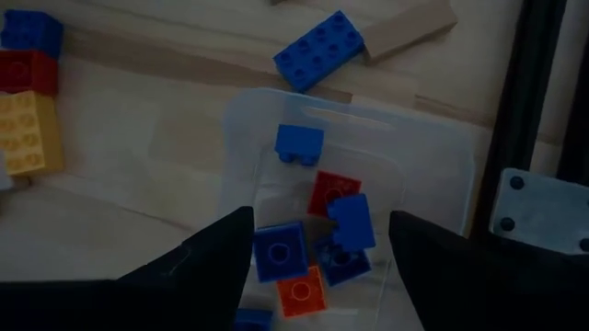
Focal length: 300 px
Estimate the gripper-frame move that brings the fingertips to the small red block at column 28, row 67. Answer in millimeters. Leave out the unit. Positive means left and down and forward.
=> [226, -47, 153]
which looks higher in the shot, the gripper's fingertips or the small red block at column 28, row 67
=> the small red block at column 28, row 67
